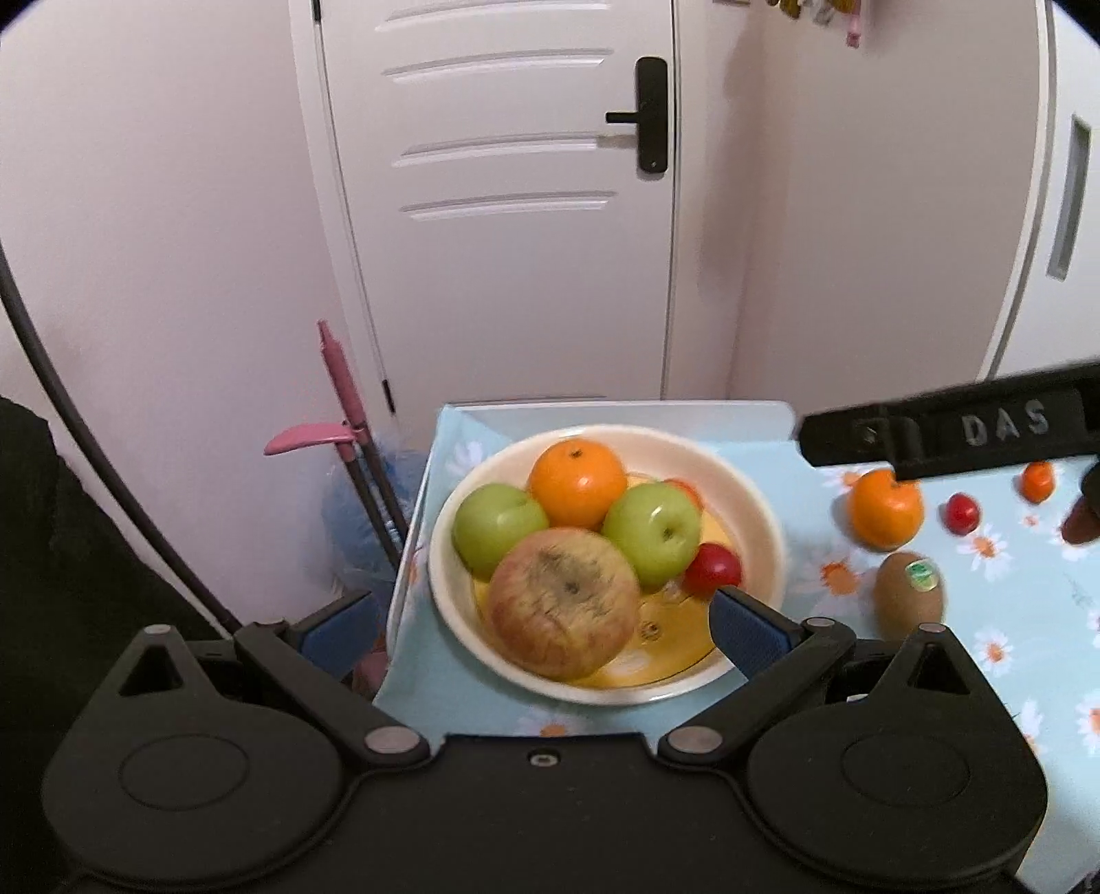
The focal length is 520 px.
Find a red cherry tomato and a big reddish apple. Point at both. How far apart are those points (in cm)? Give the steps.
Red cherry tomato: pixel (714, 570), depth ≈ 26.8 cm
Big reddish apple: pixel (564, 602), depth ≈ 21.7 cm
Offset across the image ≈ 8.5 cm
Depth offset = 26.8 - 21.7 = 5.1 cm
Distance = √(offset across the image² + depth offset²) = √(8.5² + 5.1²) = 9.9 cm
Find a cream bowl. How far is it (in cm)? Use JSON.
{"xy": [756, 508], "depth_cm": 29.6}
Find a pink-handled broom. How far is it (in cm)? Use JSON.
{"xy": [338, 367], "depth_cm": 45.4}
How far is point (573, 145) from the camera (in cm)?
95.9
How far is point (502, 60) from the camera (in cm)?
82.6
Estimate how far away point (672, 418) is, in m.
0.378
